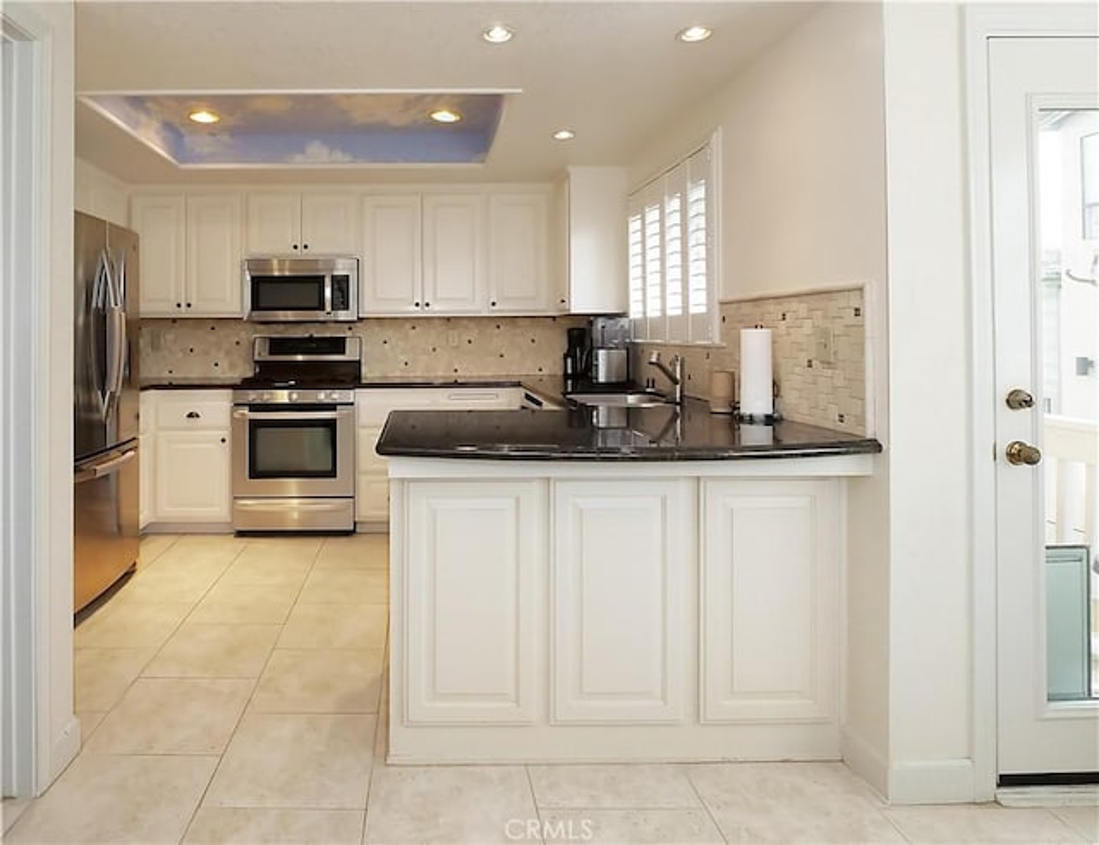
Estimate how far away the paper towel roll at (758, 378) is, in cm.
291.8
